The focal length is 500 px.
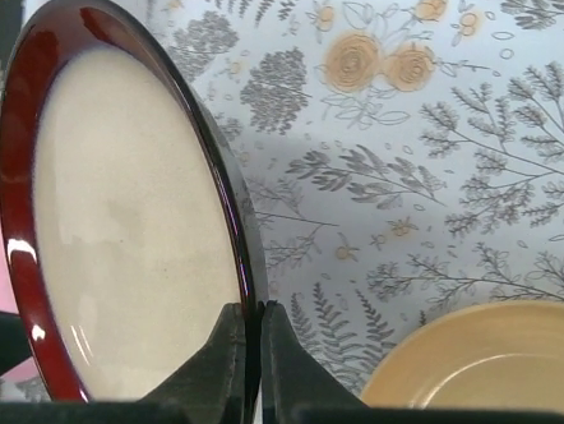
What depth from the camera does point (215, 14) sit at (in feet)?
1.354

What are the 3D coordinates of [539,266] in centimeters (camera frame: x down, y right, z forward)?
(2.9, 13.8, 27.2)

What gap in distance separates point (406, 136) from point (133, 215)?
0.194 m

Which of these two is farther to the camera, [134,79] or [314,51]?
[314,51]

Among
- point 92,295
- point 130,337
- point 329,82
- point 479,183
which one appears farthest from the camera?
point 329,82

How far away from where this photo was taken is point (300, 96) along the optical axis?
0.362 meters

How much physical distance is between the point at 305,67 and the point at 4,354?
0.931 ft

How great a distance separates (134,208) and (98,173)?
29mm

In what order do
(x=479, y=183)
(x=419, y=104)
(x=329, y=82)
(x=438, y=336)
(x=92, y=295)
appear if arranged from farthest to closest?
1. (x=329, y=82)
2. (x=419, y=104)
3. (x=479, y=183)
4. (x=438, y=336)
5. (x=92, y=295)

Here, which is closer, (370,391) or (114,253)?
(114,253)

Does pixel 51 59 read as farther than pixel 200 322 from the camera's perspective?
Yes

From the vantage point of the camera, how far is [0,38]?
549 mm

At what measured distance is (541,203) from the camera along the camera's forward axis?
276mm

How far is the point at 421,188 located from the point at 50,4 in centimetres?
22.0

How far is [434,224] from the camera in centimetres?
30.3

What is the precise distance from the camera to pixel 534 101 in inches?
11.21

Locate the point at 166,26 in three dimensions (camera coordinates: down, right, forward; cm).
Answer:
(-16.0, -10.0, 44.0)

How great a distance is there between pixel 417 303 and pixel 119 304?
0.589 feet

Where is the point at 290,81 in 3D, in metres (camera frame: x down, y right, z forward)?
(-0.093, 0.005, 0.368)

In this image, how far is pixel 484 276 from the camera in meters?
0.285

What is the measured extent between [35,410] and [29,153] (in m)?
0.237

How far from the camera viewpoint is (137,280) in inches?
7.51

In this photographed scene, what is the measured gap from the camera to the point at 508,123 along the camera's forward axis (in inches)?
11.40
